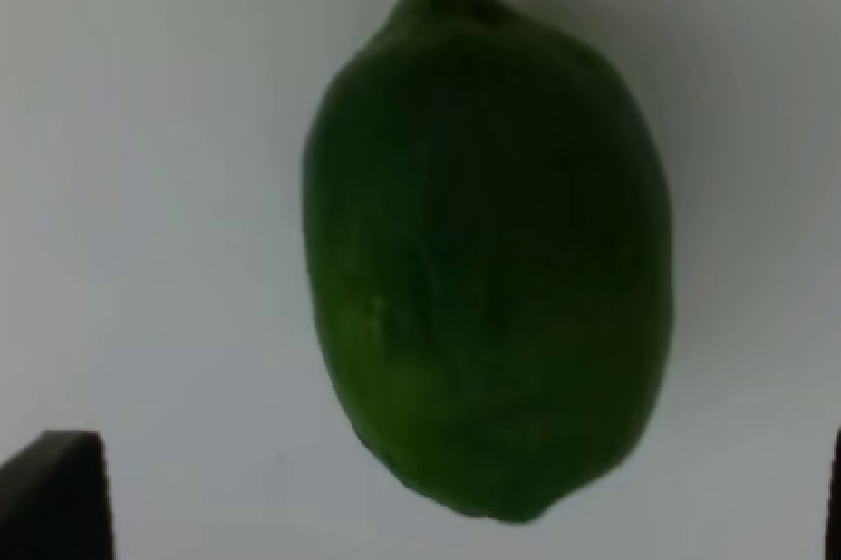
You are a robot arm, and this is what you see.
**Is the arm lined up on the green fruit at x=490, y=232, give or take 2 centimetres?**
yes

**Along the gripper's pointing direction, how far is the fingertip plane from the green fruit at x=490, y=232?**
About 0.051 metres along the axis.

